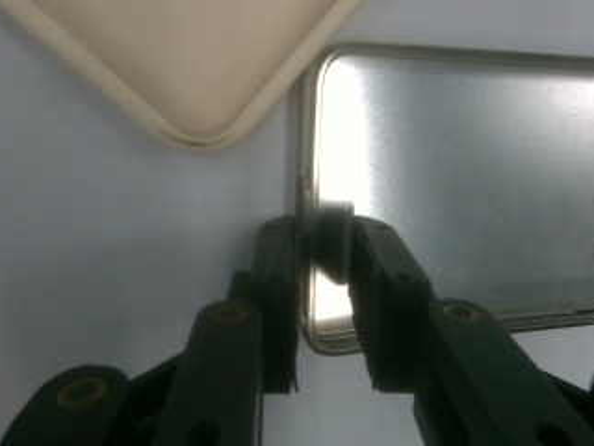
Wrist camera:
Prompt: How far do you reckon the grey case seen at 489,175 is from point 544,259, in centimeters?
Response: 3.9 centimeters

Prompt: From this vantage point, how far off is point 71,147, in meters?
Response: 0.090 meters

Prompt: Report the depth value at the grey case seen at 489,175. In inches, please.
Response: 4.8 inches

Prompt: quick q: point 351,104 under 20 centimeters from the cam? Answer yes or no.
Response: Yes

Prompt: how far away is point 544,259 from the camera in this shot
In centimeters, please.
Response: 13.6 centimeters

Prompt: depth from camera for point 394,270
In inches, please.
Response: 2.9 inches

